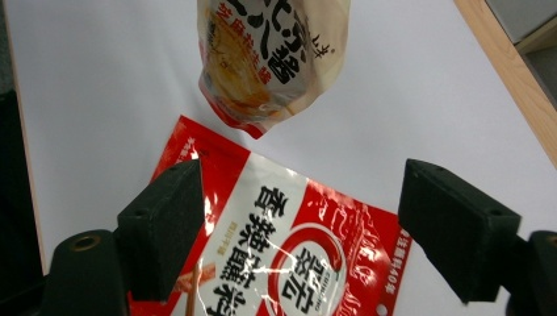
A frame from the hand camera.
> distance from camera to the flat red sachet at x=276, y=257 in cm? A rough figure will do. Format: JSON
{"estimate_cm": 23}
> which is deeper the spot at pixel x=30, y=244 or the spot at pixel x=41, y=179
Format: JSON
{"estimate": "spot at pixel x=30, y=244"}
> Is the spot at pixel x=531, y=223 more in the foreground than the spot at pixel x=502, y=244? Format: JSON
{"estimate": false}
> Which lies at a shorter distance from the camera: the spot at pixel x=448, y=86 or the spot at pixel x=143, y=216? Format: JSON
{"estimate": "spot at pixel x=143, y=216"}
